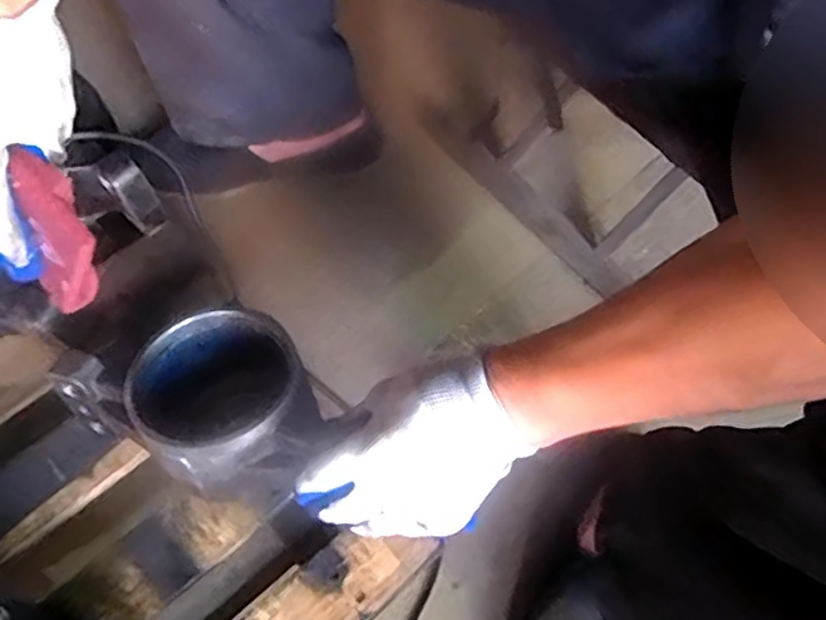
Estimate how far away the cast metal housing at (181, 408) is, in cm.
50.4
